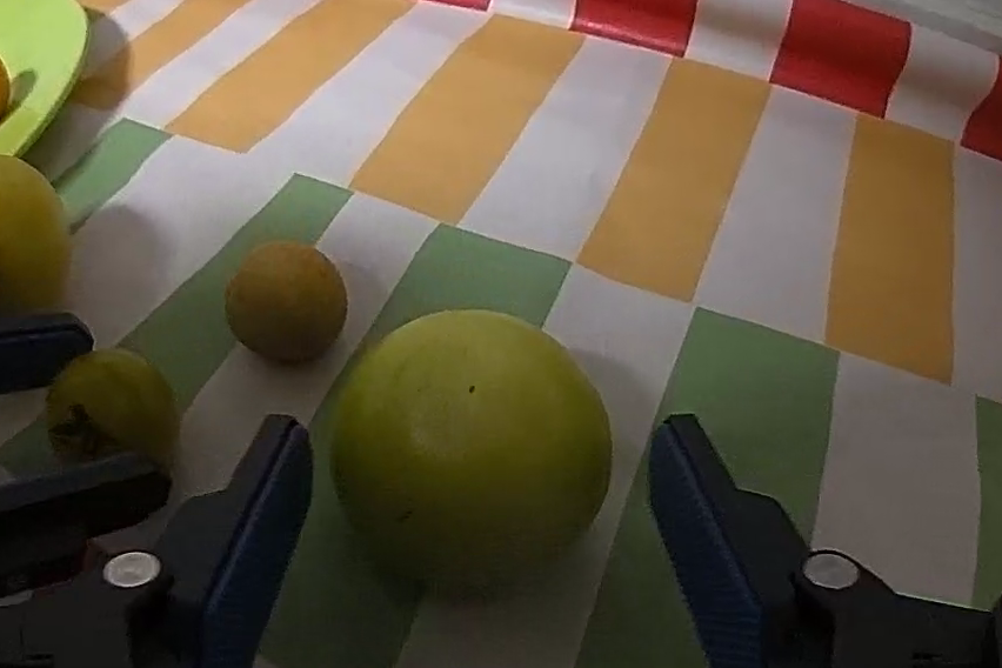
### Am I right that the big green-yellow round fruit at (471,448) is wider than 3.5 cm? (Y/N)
Y

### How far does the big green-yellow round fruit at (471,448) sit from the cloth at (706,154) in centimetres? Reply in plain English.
I'd say 14.3 cm.

